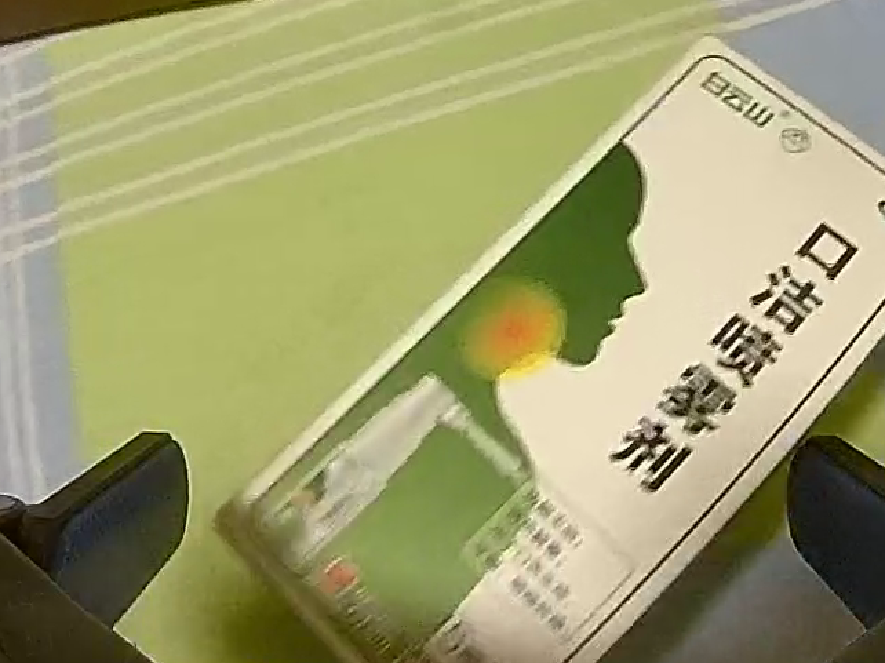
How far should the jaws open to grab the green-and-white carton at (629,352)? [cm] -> Around 5.4 centimeters.
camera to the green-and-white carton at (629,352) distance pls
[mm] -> Around 150 millimeters.
